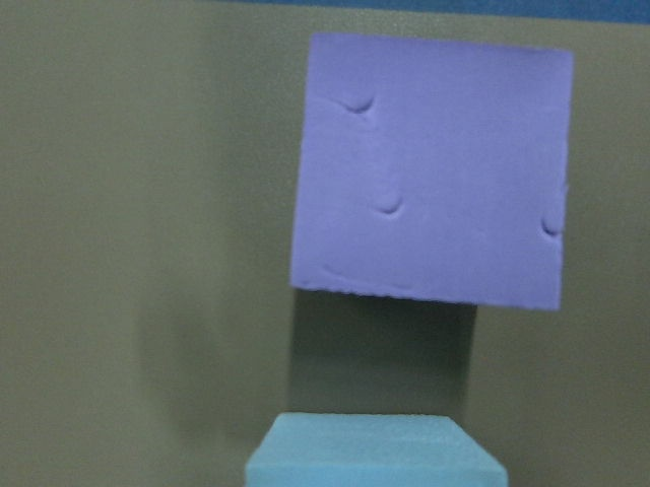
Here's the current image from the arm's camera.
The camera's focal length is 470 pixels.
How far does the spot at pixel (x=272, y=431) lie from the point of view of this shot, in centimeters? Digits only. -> 13.6
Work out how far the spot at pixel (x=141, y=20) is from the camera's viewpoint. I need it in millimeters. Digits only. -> 172
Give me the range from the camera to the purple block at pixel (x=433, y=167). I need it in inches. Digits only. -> 4.2
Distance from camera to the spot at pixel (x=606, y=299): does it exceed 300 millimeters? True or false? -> False
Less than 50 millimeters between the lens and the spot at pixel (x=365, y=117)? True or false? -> False
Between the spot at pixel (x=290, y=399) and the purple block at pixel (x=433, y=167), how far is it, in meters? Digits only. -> 0.101
